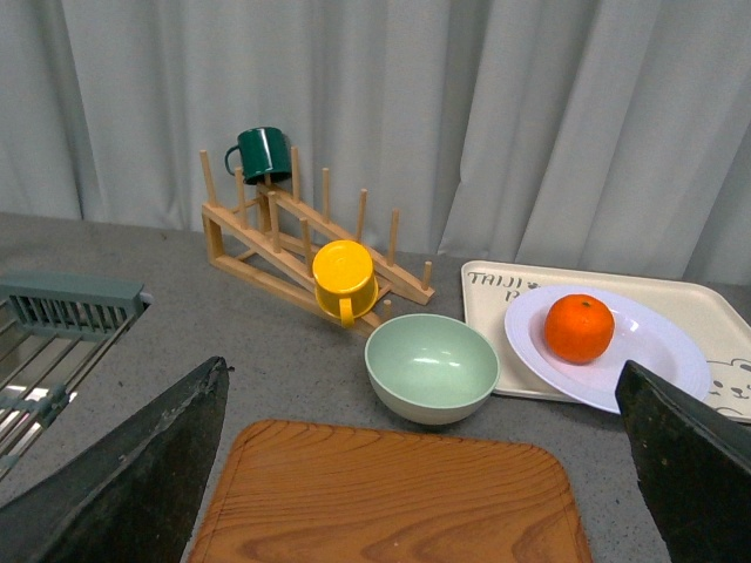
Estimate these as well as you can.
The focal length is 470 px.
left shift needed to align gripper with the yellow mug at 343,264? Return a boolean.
true

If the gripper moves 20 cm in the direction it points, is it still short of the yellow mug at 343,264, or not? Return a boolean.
true

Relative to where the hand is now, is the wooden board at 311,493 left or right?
left

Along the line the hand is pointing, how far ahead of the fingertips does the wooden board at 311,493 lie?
173 mm

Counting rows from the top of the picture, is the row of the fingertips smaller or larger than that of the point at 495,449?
smaller

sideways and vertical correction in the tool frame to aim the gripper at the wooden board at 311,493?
left by 63 mm, down by 276 mm

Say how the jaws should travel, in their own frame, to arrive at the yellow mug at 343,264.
left by 44 mm, down by 168 mm, forward by 381 mm

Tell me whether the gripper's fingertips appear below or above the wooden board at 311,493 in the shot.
above

